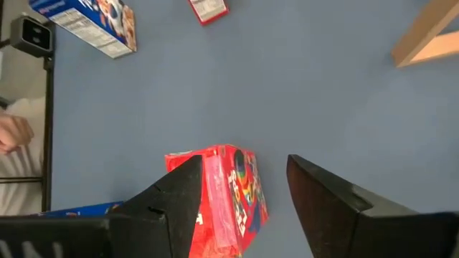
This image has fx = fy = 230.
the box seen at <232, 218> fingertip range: 0.040 meters
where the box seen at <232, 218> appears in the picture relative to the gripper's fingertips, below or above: below
